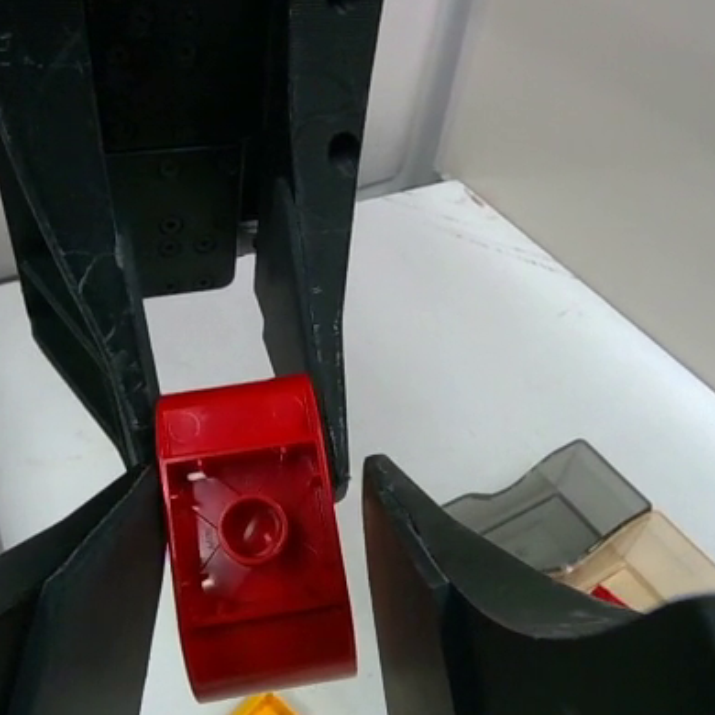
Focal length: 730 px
Teleop here, how wide is the red lego so I can set the jaws? (Unit: centimeters) Just the number.
3.2

Compute the real length of the red lego. (Unit: centimeters) Just the number.
5.8

